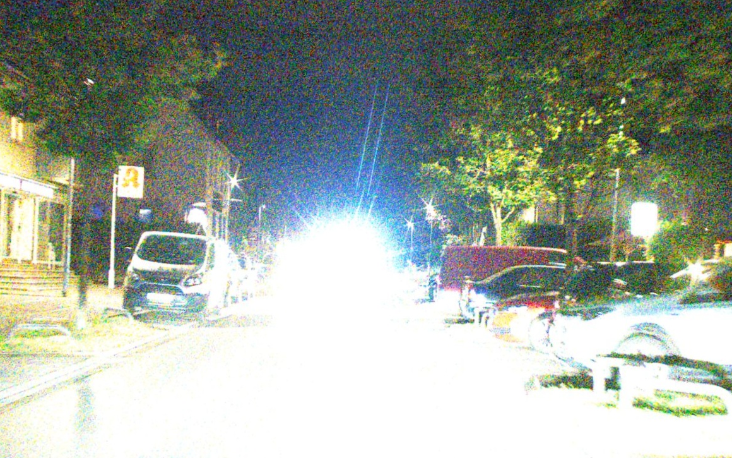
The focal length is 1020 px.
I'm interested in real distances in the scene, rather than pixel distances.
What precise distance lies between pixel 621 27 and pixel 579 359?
26.3 feet

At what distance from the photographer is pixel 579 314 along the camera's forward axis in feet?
39.3

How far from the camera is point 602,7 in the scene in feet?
33.2

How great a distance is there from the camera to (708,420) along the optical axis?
8442 mm

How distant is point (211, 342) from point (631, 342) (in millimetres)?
8631

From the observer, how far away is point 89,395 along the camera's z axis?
10819mm

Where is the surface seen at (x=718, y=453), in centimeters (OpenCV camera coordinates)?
(276, 167, 786)

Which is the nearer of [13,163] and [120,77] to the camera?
[120,77]

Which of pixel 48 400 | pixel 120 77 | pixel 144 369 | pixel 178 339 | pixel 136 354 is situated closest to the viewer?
pixel 48 400

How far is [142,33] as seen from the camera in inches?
699

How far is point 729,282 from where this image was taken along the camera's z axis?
11.6 metres

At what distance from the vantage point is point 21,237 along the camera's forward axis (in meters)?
36.8

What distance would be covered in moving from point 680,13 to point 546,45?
1224 centimetres

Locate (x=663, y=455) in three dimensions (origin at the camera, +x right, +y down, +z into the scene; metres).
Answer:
(2.30, 1.67, 7.79)

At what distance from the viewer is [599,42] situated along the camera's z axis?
18.0 metres

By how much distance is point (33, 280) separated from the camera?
108ft

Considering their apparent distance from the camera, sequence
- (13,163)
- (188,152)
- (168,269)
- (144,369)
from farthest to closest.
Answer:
(188,152), (13,163), (168,269), (144,369)

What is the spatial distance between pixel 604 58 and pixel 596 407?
1106 cm

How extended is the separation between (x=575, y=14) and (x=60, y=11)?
9.75 metres

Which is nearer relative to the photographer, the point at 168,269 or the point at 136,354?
the point at 136,354

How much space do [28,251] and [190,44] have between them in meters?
22.7

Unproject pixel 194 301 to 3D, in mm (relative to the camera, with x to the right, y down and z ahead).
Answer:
(-3914, 1588, 23387)

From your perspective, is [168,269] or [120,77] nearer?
[120,77]
